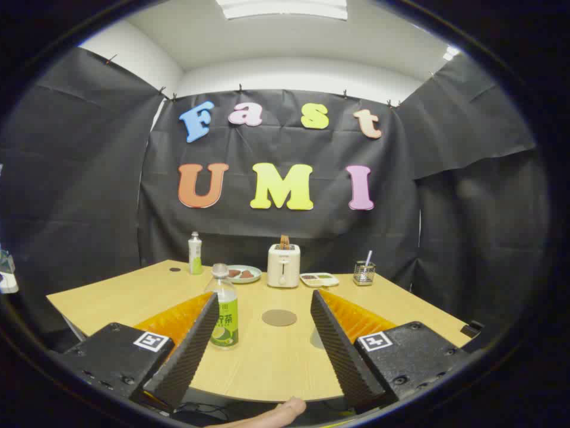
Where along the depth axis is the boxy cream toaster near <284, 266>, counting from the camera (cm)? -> 68.2 cm
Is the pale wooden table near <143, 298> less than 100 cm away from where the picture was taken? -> yes
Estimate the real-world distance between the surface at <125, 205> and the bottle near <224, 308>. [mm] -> 971 mm
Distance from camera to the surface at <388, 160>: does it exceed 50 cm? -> yes
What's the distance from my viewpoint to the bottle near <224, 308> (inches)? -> 10.4 in
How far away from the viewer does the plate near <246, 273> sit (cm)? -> 79.9 cm
